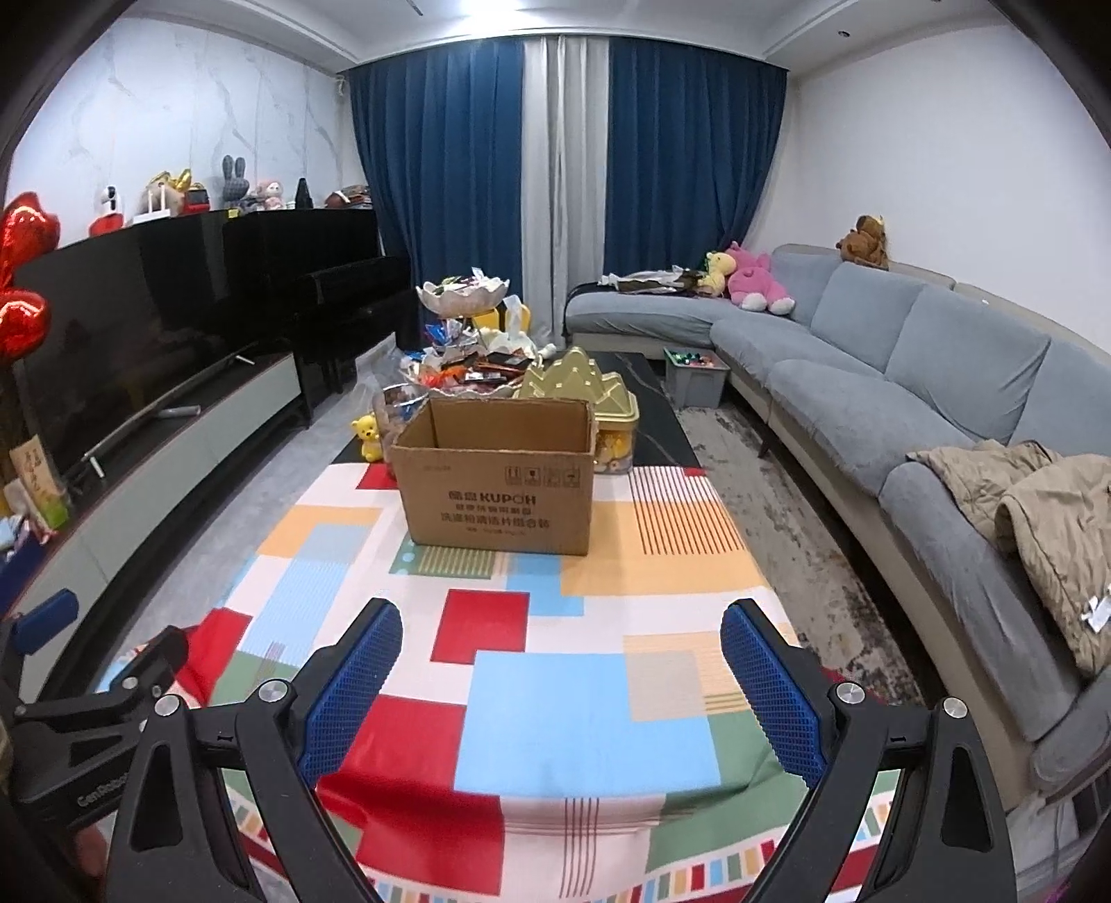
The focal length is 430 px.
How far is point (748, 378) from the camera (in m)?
1.635
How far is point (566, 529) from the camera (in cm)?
51.3
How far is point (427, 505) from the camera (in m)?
0.508
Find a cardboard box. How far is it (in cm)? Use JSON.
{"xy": [497, 487], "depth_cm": 48.3}
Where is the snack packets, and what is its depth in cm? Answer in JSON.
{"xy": [473, 372], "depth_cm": 78.0}
